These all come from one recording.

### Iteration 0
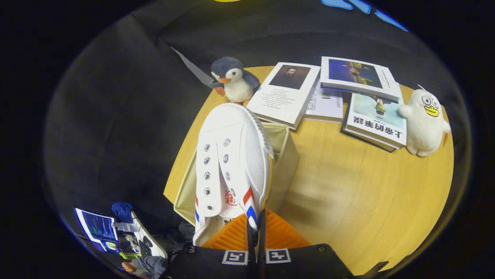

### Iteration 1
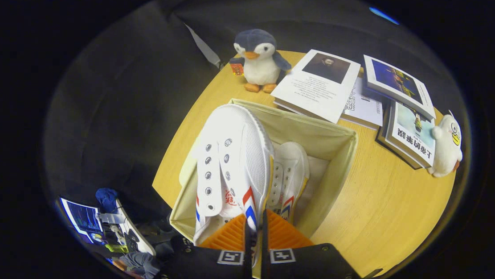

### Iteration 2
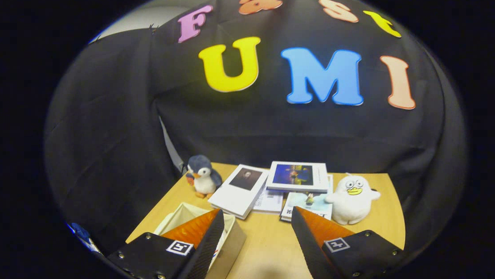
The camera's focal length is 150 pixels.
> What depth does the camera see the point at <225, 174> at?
81.9 cm.
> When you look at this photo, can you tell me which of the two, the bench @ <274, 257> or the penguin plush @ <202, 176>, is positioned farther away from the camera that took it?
The penguin plush.
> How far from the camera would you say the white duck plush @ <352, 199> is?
33.2 cm.
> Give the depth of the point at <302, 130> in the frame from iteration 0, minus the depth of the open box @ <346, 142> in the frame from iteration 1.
24.8 cm.
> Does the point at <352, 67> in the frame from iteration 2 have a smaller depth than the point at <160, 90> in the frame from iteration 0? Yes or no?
Yes.
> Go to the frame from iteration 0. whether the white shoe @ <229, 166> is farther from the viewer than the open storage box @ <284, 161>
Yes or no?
No.
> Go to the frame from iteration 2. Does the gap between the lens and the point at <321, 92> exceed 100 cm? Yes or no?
No.
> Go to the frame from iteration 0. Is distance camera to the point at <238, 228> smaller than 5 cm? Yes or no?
No.
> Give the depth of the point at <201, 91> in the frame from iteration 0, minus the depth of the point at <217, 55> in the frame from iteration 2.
40.5 cm.
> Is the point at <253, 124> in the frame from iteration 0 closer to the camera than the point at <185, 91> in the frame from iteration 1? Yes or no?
Yes.
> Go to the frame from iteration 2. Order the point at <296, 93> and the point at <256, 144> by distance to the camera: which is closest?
The point at <296, 93>.
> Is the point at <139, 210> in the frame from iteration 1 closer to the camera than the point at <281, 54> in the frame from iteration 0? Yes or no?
No.
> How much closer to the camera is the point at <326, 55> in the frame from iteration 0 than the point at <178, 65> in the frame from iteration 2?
30.4 cm.
